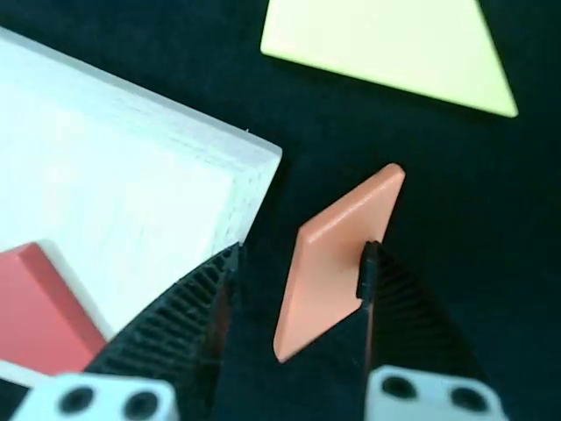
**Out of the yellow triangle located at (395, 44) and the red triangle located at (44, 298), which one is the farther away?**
the red triangle

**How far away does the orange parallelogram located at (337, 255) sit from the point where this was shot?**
approx. 12.7 cm

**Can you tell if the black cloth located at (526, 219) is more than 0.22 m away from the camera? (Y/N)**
N

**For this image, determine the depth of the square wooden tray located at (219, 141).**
approx. 11.8 cm

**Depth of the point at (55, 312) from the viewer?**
approx. 13.7 cm

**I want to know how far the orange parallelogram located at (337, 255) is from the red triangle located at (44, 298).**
approx. 9.9 cm

